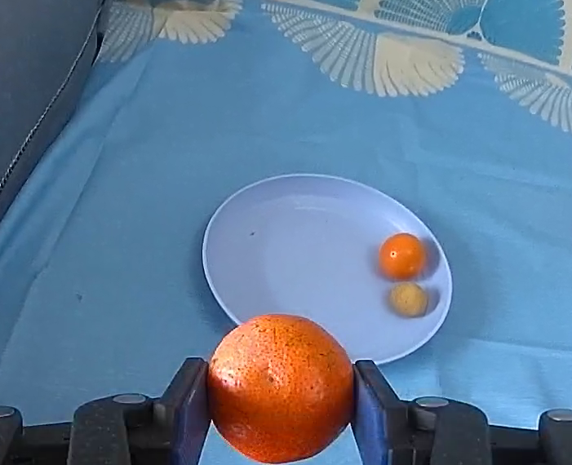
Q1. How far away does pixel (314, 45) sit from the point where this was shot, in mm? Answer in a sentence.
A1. Pixel (314, 45) is at a depth of 699 mm.

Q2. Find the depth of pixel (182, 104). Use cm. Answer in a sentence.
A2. Pixel (182, 104) has a depth from the camera of 60.3 cm.

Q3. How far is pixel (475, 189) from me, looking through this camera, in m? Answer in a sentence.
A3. Relative to the camera, pixel (475, 189) sits at a depth of 0.591 m.

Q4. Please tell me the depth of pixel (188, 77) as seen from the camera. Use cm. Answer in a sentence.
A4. The distance from the camera to pixel (188, 77) is 63.3 cm.

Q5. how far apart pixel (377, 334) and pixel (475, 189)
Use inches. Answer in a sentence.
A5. As the crow flies, pixel (377, 334) to pixel (475, 189) is 8.8 in.

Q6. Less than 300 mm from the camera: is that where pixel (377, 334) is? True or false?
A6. False.

